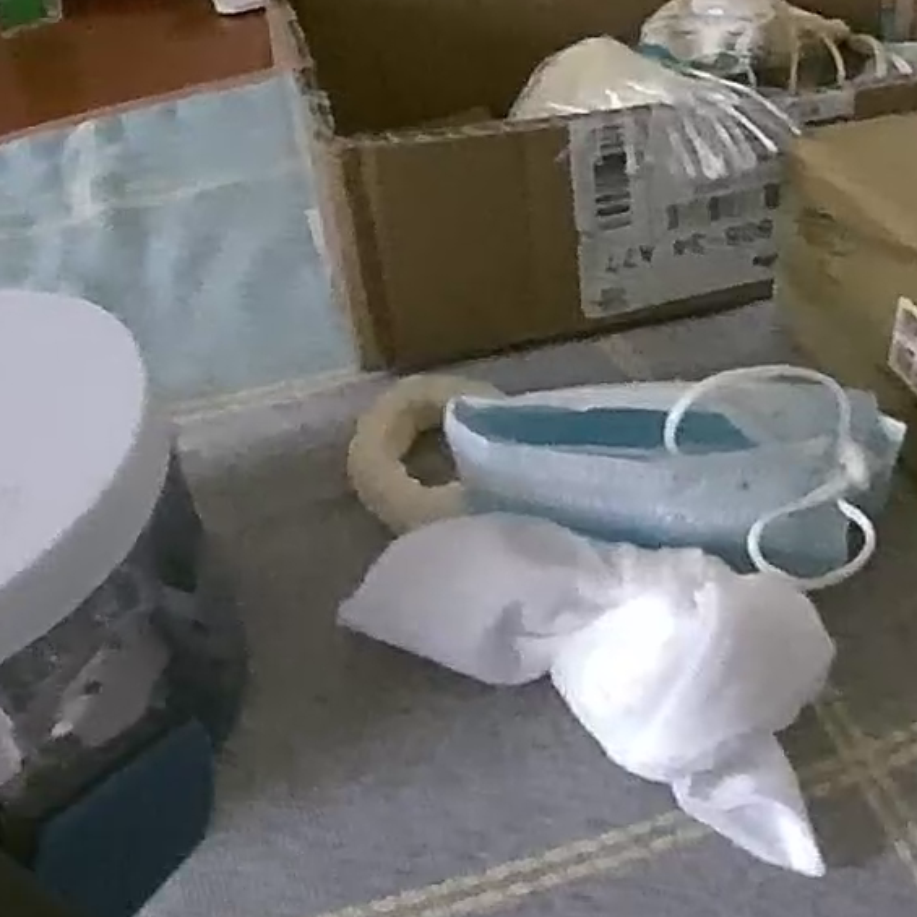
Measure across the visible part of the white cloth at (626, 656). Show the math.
Actual size ≈ 3.6 cm
Opposite edges: (587, 727), (687, 549)
Apparent size = √((687 - 587)² + (727 - 549)²) = 204 px
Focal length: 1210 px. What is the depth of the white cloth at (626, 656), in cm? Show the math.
Distance from the camera = focal length · actual size / apparent size = 1210 · 3.6 / 204 = 21.4 cm
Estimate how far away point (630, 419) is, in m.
0.219
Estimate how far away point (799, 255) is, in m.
0.291
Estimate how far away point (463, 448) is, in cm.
21.8
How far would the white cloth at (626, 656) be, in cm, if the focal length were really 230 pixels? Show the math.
Distance from the camera = focal length · actual size / apparent size = 230 · 3.6 / 204 = 4.1 cm
